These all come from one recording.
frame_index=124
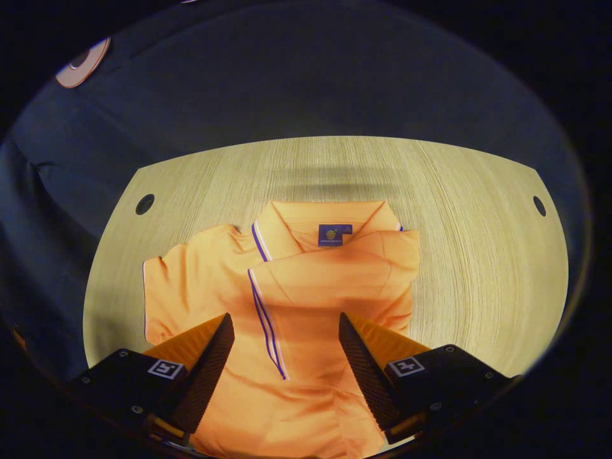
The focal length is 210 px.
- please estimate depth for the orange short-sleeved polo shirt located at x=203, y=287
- 8.7 inches
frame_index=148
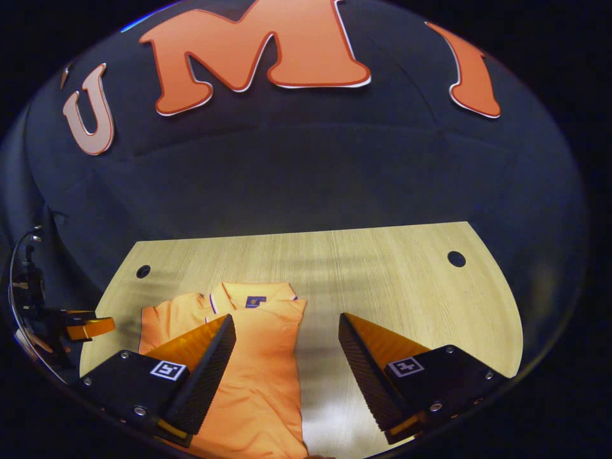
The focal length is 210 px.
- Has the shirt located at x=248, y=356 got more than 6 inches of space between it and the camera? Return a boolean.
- true
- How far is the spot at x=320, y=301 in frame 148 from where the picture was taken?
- 14.7 inches
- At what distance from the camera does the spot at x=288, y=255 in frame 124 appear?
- 9.0 inches
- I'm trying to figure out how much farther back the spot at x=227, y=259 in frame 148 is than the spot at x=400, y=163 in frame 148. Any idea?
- 5.0 inches
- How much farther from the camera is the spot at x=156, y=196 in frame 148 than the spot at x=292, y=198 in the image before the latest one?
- 4.5 inches
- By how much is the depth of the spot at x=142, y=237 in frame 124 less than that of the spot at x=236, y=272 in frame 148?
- 6.5 inches
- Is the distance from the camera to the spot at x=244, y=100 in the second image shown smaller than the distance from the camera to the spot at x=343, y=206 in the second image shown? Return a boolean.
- true
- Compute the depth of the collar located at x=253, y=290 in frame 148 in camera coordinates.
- 15.7 inches
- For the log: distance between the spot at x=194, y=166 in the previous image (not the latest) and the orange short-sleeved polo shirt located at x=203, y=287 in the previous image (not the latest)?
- 11.0 inches
